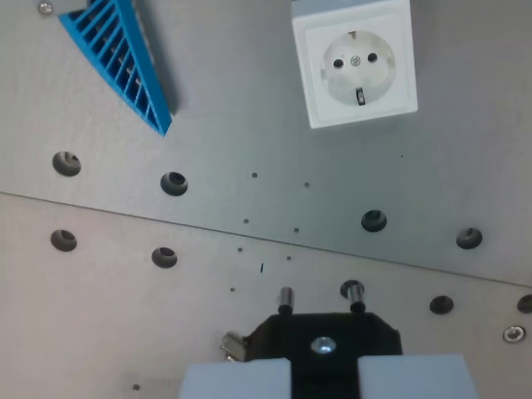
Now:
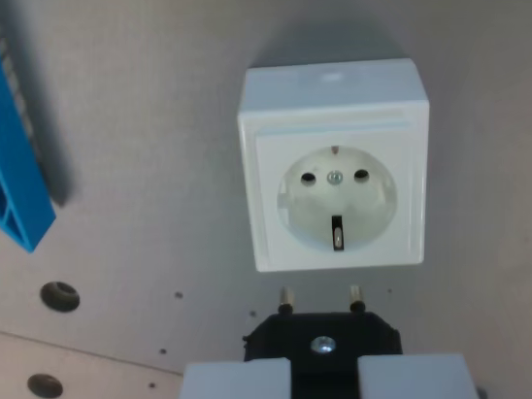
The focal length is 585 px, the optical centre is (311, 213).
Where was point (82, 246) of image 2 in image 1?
[188, 142]
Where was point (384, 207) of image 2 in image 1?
[389, 73]
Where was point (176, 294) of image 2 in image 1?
[252, 175]
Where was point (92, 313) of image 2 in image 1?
[196, 194]
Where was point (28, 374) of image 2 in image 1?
[152, 248]
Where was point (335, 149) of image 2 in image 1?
[353, 34]
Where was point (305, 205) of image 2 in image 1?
[337, 81]
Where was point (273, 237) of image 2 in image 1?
[319, 100]
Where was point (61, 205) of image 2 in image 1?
[174, 113]
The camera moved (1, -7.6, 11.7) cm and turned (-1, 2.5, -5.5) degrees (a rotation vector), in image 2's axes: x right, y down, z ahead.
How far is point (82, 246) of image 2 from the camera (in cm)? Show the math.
In image 1: (188, 142)
Lens distortion: small
Corrected for the turn = (188, 142) rotated by (1, -2.5, 5.5) degrees = (169, 118)
Parallax in y = 118 - 246 = -128 px
Pixels from centre = 118 - 213 = -95 px
Depth = (focal length * move down - pixels from centre * move ahead) / parallax = (585 * (-7.6) - (-95) * 11.7) / (-128) = (-4446 - (-1111.5)) / (-128) = -3334.5 / (-128) = 26.1 cm
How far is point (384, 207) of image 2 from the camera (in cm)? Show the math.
In image 1: (389, 73)
Lens distortion: small
Corrected for the turn = (389, 73) rotated by (1, -2.5, 5.5) degrees = (377, 70)
Parallax in y = 70 - 207 = -137 px
Pixels from centre = 70 - 213 = -143 px
Depth = (focal length * move down - pixels from centre * move ahead) / parallax = (585 * (-7.6) - (-143) * 11.7) / (-137) = (-4446 - (-1673.1)) / (-137) = -2772.9 / (-137) = 20.2 cm
